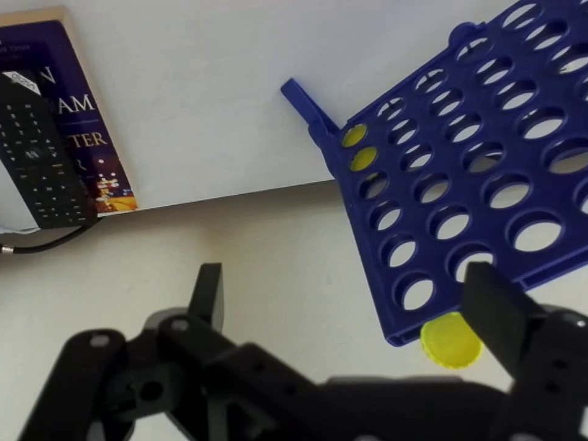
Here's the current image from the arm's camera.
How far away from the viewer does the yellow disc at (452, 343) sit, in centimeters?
24.8 cm or so.

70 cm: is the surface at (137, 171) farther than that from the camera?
No.

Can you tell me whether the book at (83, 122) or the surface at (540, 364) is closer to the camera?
The closer one is the surface at (540, 364).

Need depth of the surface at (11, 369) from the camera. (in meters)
Maybe 0.411 m.

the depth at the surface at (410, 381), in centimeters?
I'd say 10.0 cm.

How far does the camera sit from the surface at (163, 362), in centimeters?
10.9 cm or so.

